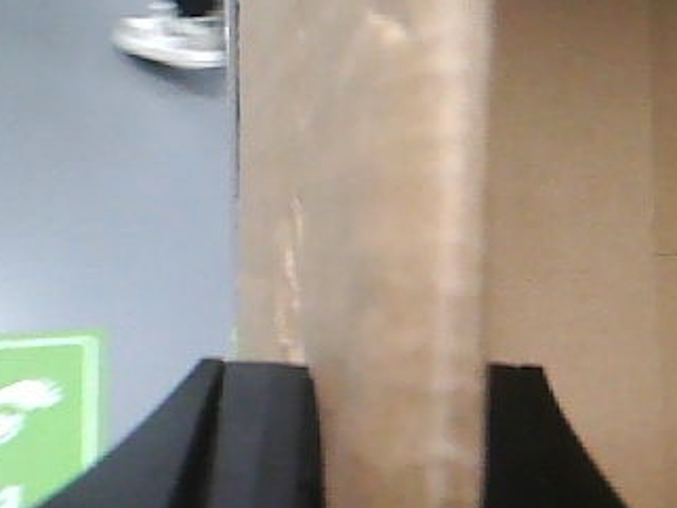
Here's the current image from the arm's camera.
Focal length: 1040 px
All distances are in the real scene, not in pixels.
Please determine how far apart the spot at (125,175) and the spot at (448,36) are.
67.4 inches

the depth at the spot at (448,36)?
3.3 inches

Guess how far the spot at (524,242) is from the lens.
13.4 inches

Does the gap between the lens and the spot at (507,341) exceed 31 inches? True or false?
false

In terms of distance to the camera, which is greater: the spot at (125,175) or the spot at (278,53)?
the spot at (125,175)

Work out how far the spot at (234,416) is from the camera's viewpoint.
4.1 inches

